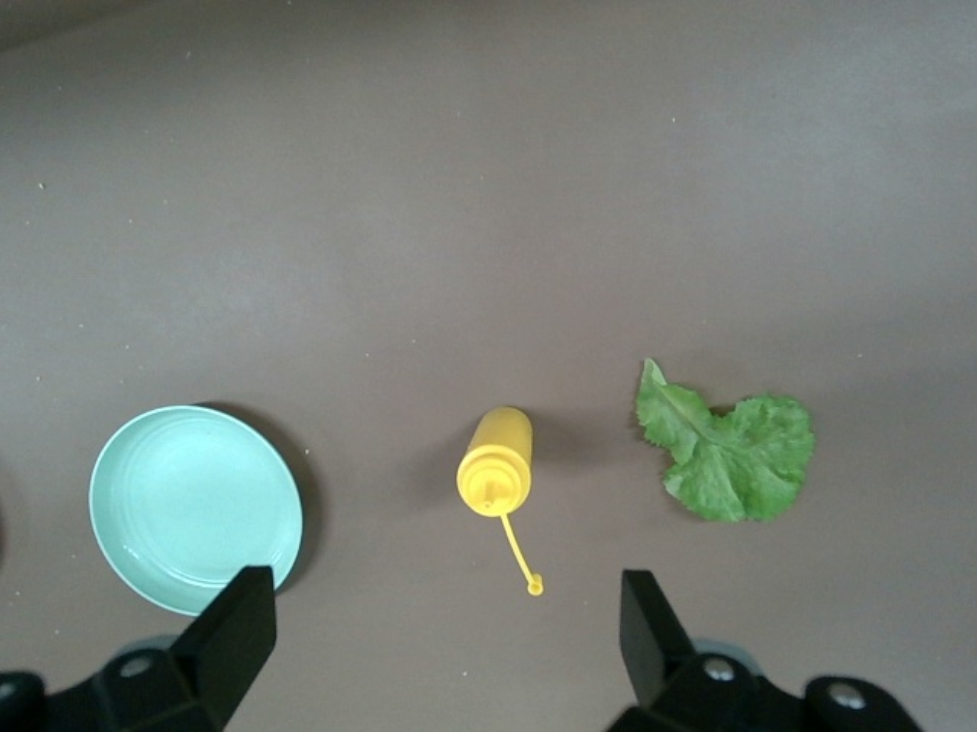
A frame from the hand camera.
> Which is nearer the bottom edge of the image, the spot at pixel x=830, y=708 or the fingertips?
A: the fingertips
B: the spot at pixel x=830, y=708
B
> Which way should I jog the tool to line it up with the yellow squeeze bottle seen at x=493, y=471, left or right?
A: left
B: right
B
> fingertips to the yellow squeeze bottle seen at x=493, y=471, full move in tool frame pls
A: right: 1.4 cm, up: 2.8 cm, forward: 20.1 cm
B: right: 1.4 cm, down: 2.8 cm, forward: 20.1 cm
B
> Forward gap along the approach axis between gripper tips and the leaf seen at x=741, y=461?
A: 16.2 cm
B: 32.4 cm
B
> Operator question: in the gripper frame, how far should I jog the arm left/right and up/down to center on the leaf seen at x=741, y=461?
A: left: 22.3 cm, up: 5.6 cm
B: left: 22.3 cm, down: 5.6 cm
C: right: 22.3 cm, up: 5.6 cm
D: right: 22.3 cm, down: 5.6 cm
D
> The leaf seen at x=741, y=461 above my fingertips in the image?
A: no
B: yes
B
